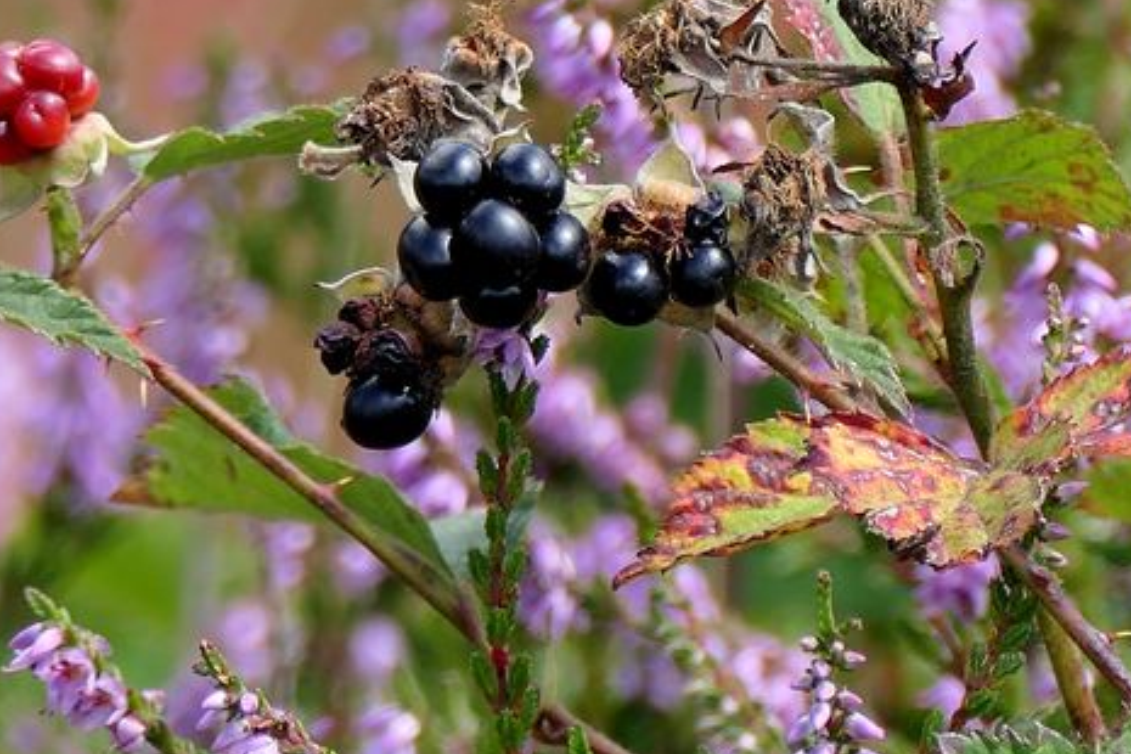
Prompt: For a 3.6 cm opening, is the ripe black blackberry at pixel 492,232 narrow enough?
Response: yes

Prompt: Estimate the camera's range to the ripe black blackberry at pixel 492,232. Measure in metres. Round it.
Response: roughly 0.29 m

